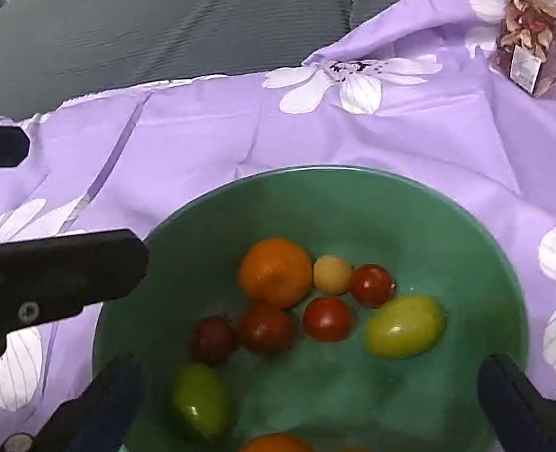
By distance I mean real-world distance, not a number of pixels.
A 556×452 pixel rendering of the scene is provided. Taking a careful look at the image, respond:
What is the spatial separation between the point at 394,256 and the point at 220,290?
11.5 centimetres

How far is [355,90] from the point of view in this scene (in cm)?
43.7

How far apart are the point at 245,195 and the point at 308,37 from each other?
0.401 meters

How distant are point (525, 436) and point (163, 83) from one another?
639 millimetres

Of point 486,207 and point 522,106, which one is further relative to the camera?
point 522,106

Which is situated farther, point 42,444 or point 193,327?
point 193,327

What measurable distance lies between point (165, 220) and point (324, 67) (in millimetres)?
369

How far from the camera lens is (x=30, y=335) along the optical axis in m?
0.290

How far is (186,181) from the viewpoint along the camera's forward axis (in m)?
0.382

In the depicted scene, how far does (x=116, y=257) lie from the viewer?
9.6 centimetres

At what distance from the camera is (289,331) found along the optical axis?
23.9 cm

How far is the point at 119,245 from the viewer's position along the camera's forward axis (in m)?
0.096

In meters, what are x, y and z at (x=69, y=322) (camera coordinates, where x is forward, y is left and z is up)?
(0.284, 0.162, -0.072)

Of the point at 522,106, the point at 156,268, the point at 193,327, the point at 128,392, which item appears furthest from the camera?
the point at 522,106

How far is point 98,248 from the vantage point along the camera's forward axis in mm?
91

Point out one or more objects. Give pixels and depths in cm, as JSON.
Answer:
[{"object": "dark green fruit", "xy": [200, 401], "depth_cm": 20.1}, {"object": "green bowl", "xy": [314, 178], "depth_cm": 25.0}, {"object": "yellow-green fruit", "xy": [405, 326], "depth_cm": 21.5}]

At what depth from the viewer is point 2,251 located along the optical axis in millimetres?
71

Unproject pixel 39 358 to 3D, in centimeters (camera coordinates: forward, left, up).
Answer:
(27.2, 18.8, -10.0)
